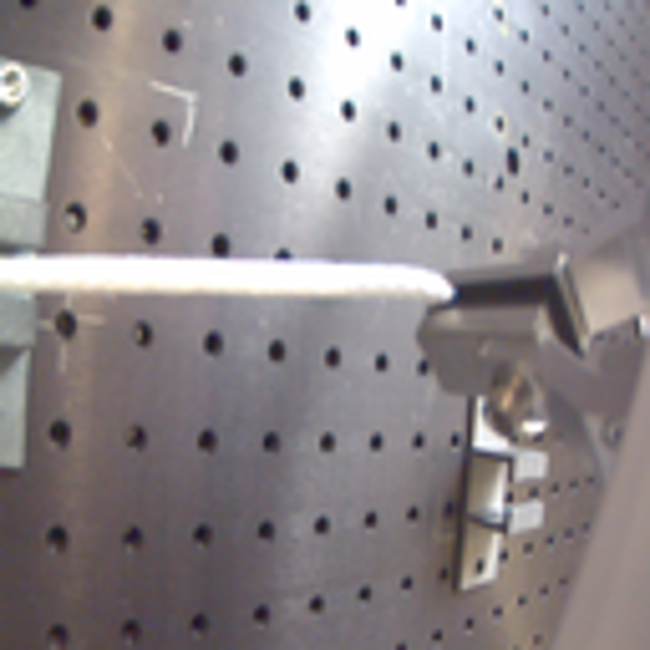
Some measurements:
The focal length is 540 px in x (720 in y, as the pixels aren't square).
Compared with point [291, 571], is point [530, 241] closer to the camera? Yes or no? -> No
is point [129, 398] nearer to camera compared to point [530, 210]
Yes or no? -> Yes
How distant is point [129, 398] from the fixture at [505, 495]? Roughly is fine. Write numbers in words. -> Twenty-one centimetres
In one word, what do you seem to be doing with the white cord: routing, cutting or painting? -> Routing
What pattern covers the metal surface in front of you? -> A grid of round holes
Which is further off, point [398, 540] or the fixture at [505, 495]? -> The fixture at [505, 495]
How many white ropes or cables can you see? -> One
